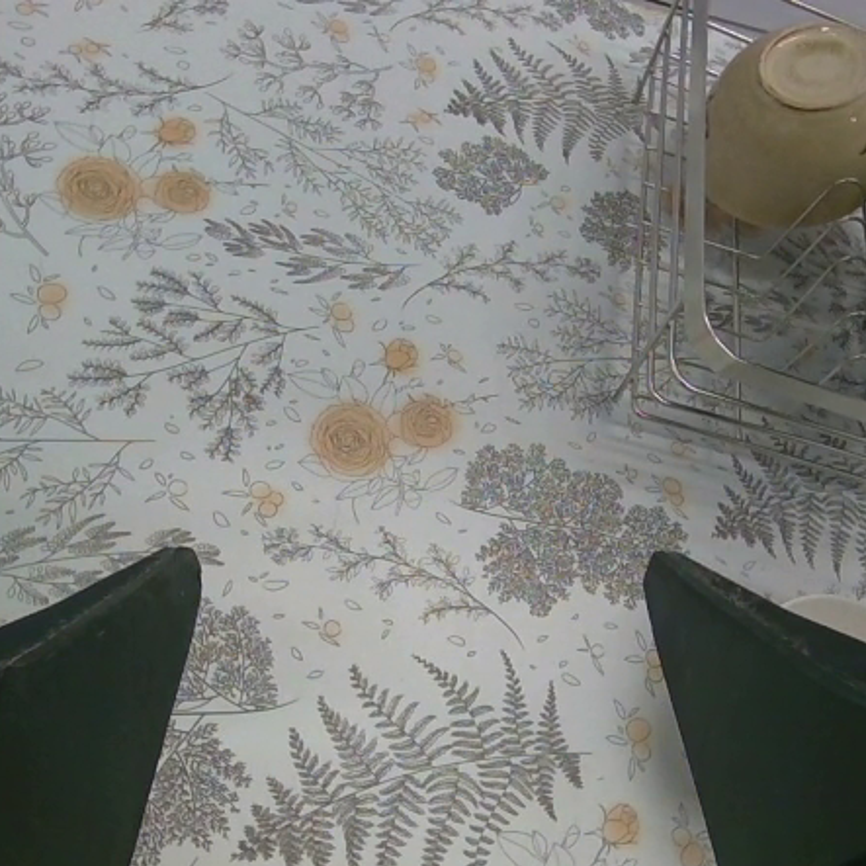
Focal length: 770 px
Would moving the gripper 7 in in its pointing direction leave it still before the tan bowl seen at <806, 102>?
Yes.
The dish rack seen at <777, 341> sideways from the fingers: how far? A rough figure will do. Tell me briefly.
It comes to 9 in to the right.
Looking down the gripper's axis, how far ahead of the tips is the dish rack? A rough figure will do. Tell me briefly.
About 12 in, forward only.
